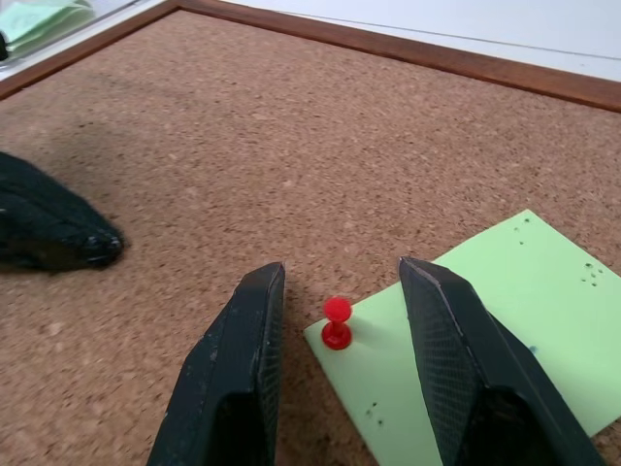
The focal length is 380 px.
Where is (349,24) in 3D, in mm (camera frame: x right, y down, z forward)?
(28, -135, 245)

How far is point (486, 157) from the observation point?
0.136m

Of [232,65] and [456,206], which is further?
[232,65]

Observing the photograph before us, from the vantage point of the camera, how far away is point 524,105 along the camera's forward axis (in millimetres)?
154

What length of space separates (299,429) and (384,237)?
0.060 m

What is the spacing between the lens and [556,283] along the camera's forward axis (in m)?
0.101

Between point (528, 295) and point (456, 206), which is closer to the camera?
point (528, 295)

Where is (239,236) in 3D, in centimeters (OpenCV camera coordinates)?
(-2.2, 0.1, 12.5)

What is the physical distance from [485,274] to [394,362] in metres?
0.037

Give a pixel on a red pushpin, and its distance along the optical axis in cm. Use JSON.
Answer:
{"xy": [337, 323], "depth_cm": 9.5}

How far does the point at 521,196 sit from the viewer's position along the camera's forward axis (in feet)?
0.405

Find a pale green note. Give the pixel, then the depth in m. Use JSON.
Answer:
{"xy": [543, 301], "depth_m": 0.098}

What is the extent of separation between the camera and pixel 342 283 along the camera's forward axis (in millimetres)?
110

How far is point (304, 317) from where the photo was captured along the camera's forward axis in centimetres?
10.4

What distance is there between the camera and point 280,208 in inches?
5.18

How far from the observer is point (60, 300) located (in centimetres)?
11.7

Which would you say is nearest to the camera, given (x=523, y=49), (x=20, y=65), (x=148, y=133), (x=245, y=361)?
(x=245, y=361)

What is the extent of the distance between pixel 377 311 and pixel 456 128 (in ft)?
0.284

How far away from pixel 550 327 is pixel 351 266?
2.08 inches
